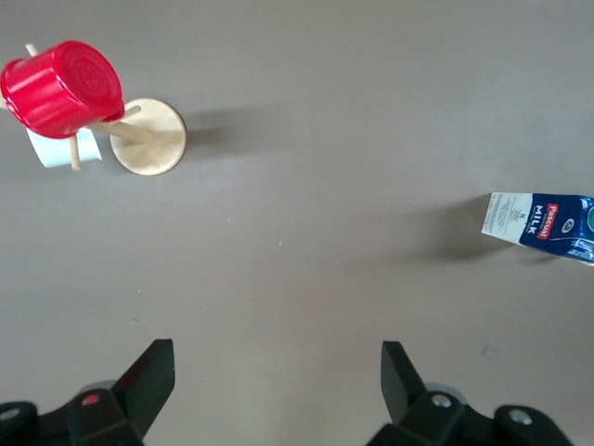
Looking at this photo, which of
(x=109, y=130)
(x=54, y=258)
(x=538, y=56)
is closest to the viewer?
(x=109, y=130)

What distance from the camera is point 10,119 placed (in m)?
0.61

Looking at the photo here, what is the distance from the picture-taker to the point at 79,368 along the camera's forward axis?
66.0cm

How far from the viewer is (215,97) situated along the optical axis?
594 mm

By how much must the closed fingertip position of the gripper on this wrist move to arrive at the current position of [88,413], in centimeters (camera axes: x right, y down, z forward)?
(-4.8, -1.1, -6.6)

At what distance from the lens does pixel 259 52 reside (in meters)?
0.58

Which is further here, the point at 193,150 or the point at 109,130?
the point at 193,150

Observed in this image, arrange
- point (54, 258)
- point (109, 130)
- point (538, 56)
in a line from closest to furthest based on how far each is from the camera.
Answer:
point (109, 130) → point (538, 56) → point (54, 258)

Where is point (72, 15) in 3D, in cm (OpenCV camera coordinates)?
(-37.1, -34.6, 58.3)

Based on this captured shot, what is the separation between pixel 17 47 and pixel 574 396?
113.2cm

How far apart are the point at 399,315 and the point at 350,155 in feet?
0.95

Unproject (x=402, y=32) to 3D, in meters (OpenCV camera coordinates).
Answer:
(0.164, -0.311, 0.573)

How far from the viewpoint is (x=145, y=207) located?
62.0 centimetres

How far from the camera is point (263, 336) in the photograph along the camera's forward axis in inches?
25.28

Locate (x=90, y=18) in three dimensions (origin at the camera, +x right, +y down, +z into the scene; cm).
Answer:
(-34.3, -34.1, 58.3)

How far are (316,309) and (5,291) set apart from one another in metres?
0.56

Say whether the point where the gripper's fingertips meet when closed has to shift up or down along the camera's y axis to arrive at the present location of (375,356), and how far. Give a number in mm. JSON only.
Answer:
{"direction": "down", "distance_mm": 168}

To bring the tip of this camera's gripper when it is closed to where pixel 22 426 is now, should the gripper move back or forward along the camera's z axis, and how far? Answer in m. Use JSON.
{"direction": "back", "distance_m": 0.070}

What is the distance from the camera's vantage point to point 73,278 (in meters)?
0.64

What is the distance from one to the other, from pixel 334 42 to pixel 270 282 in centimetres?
41.1

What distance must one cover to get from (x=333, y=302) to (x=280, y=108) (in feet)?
1.12

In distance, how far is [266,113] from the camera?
0.59 m

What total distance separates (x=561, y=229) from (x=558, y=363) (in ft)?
1.13

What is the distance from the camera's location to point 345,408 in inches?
25.77

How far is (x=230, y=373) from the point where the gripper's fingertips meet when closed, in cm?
54.2

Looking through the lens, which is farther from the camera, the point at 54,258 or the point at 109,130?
the point at 54,258
